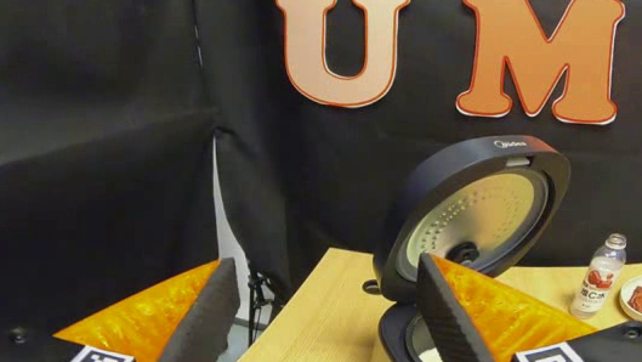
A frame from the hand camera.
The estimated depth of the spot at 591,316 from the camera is 56 centimetres.
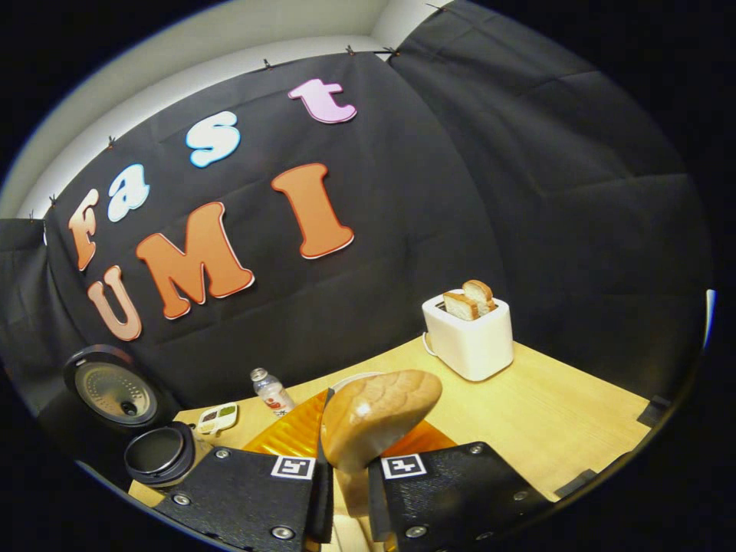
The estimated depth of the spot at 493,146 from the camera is 59 centimetres.
